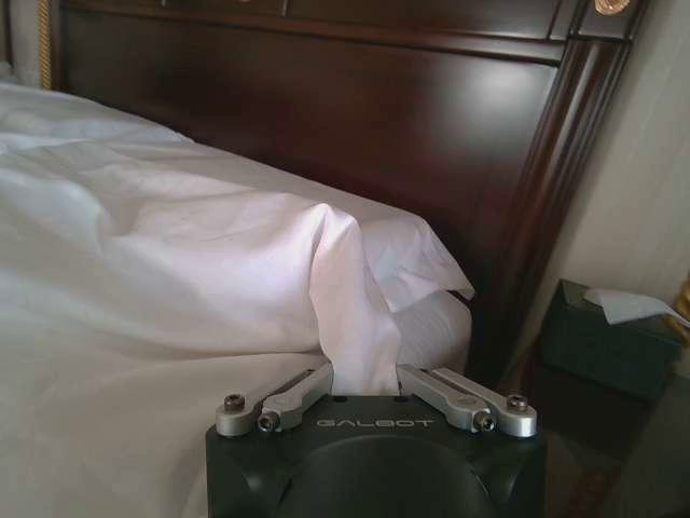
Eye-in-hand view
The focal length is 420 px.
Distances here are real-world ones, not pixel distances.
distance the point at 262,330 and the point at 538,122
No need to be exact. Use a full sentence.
The point at 262,330 and the point at 538,122 are 45 cm apart.
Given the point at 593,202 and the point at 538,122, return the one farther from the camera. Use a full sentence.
When the point at 593,202 and the point at 538,122 are compared by camera distance, the farther is the point at 593,202.
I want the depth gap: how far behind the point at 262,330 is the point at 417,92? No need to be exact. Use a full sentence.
Depth-wise, the point at 417,92 exceeds the point at 262,330 by 22 cm.
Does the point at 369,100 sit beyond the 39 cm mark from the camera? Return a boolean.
true
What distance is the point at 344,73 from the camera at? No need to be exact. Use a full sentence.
Measured from the camera, the point at 344,73 is 72 cm away.
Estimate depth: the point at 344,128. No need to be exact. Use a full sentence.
The camera depth at the point at 344,128 is 74 cm.
